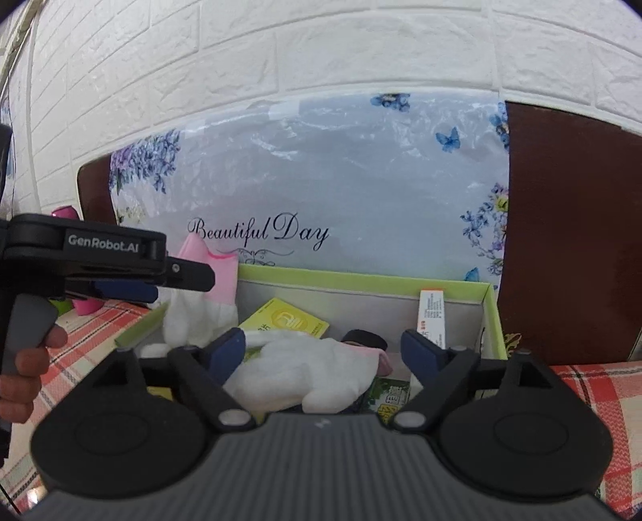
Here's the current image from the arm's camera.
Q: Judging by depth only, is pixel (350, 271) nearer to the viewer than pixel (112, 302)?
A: yep
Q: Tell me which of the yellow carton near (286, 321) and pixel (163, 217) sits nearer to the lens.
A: yellow carton near (286, 321)
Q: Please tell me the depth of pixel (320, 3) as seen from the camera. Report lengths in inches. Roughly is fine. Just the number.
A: 8
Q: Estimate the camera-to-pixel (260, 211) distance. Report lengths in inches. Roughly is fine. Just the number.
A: 11
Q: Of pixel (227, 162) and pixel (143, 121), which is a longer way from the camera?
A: pixel (143, 121)
